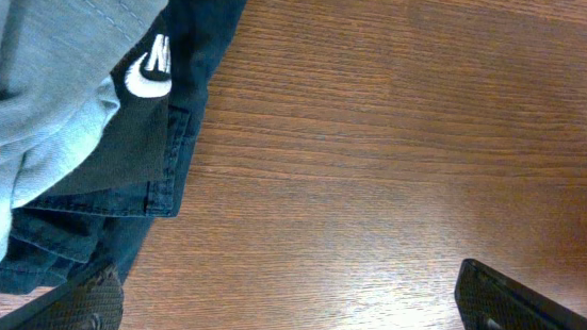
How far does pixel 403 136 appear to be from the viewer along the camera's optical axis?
8.11 inches

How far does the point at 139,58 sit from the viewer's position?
0.126 m

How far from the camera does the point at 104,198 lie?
0.487ft

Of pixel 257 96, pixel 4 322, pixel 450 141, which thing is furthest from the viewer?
pixel 450 141

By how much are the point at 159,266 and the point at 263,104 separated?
4.24 inches

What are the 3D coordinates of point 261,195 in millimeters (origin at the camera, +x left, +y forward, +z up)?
(18, 197, -17)

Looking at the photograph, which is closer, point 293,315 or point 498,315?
point 498,315

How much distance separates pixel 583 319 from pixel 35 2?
13.7 centimetres

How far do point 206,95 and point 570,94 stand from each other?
0.230m

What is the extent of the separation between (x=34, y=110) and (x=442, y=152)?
0.203m

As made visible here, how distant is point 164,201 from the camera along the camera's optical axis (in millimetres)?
159

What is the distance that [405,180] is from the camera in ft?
0.700

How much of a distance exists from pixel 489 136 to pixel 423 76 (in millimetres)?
62

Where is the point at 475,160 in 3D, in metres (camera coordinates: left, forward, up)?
(-0.116, 0.220, 0.003)

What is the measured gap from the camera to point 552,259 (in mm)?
253

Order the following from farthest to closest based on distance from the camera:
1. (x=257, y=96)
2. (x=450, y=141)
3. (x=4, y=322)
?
1. (x=450, y=141)
2. (x=257, y=96)
3. (x=4, y=322)

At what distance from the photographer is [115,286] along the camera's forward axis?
92 mm

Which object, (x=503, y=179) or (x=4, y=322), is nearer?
(x=4, y=322)

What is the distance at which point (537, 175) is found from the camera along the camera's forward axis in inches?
9.15

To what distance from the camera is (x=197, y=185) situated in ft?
0.618

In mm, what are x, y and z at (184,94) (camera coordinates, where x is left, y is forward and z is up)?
(48, 151, 31)

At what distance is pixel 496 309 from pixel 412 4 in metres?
0.165

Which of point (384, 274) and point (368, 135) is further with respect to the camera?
point (384, 274)
